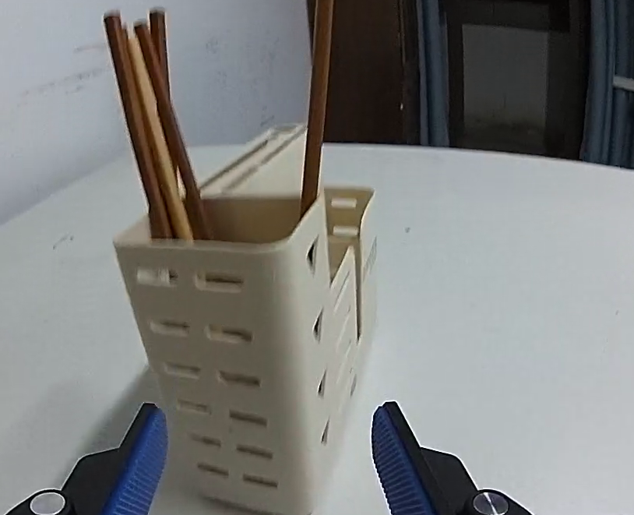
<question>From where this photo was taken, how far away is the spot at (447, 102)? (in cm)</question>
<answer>307.0 centimeters.</answer>
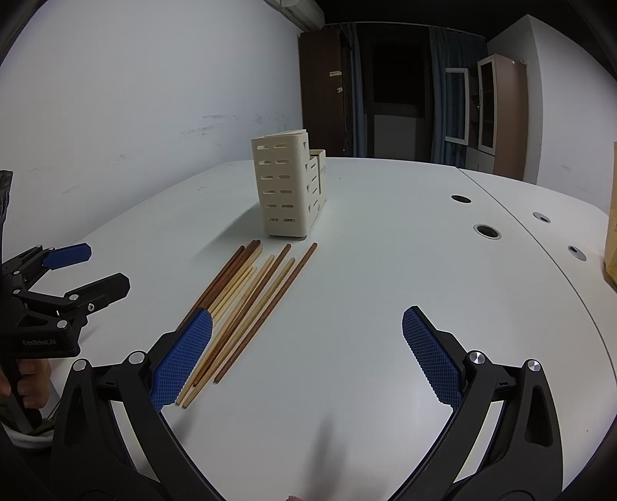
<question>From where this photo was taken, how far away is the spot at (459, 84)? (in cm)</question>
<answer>211.7 centimeters.</answer>
